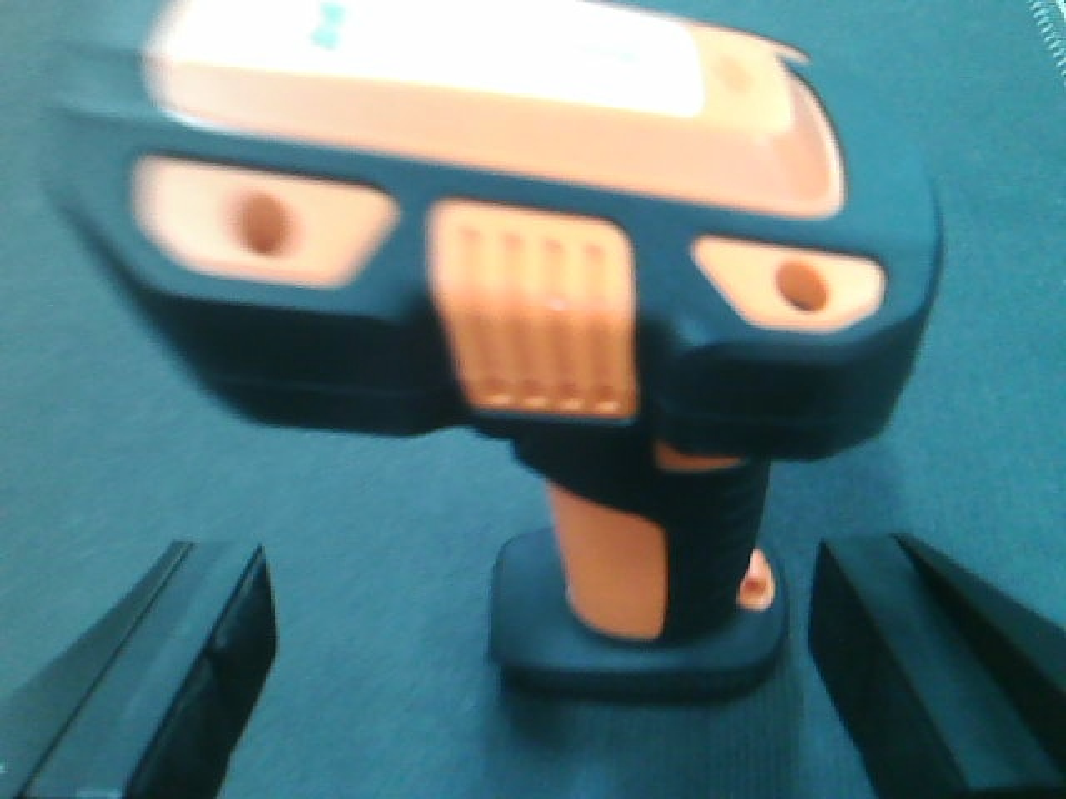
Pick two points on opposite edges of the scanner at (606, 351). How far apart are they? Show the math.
Real span ≈ 8.0 cm
Endpoints: (108, 268), (895, 399)
Apparent span = sqrt((895 - 108)^2 + (399 - 268)^2) = 798 px
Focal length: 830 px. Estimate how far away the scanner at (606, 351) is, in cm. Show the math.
Depth = focal length * real span / apparent span = 830 * 8.0 / 798 = 8.3 cm
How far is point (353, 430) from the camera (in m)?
0.093
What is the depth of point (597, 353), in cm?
8.8
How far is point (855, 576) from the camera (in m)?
0.094
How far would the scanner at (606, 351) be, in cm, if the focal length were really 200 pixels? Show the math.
Depth = focal length * real span / apparent span = 200 * 8.0 / 798 = 2.0 cm
